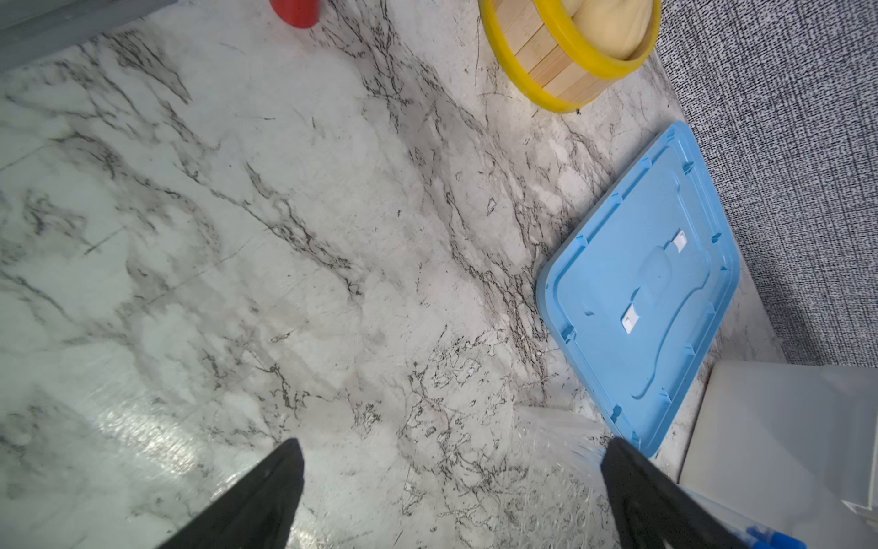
Question: From the wrist camera view, is the blue lid located at (638,282) on the gripper's left side? True or false?
Answer: false

Question: What's the hand-relative offset to the yellow steamer basket located at (559,71)? A rough figure will do.
Answer: right by 95 millimeters; up by 120 millimeters; forward by 245 millimeters

Question: Does the TCP fall short of the blue lid located at (638,282) after 480 millimeters along its heading? True or false?
Answer: false

